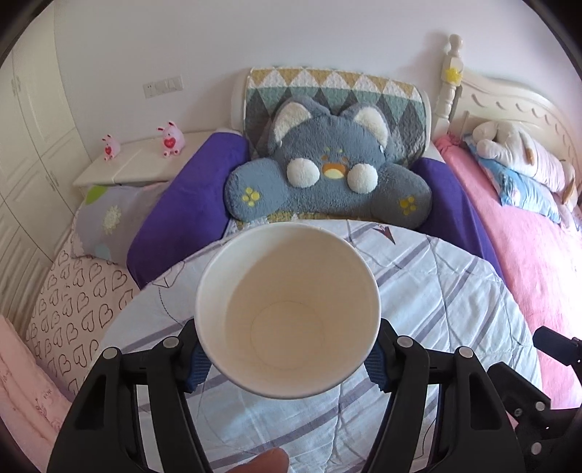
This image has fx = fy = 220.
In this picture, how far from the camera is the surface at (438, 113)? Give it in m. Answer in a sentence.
Seen from the camera, the surface at (438, 113) lies at a depth of 0.686 meters.
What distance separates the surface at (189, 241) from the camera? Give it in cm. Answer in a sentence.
The surface at (189, 241) appears at a camera distance of 47.5 centimeters.
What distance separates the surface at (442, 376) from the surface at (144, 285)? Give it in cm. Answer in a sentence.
The distance from the surface at (442, 376) to the surface at (144, 285) is 54.2 centimeters.
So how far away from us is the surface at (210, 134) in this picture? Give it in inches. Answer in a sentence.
Relative to the camera, the surface at (210, 134) sits at a depth of 38.5 inches.
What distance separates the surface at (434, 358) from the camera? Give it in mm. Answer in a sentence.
The surface at (434, 358) is at a depth of 64 millimeters.
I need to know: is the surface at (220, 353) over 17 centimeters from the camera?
nope
